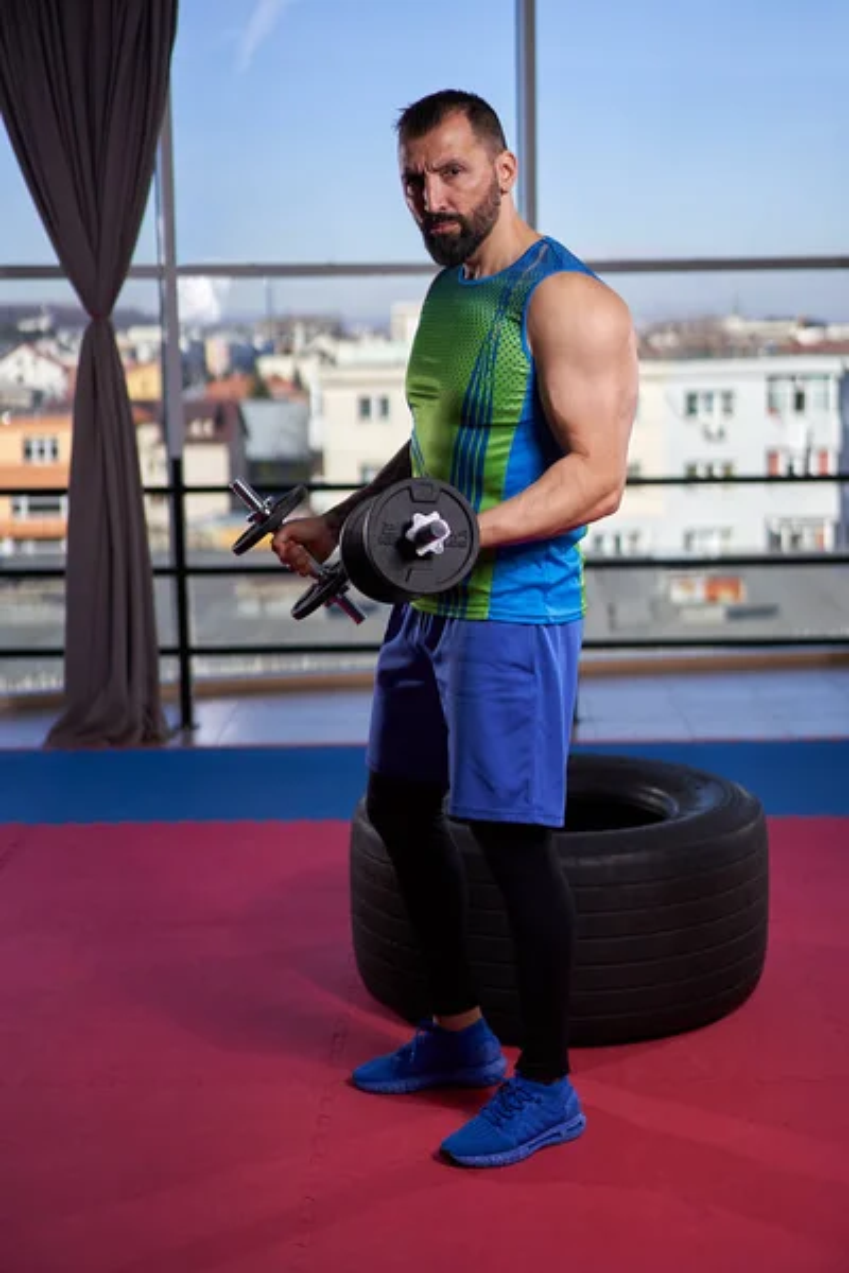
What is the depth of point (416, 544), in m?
1.99
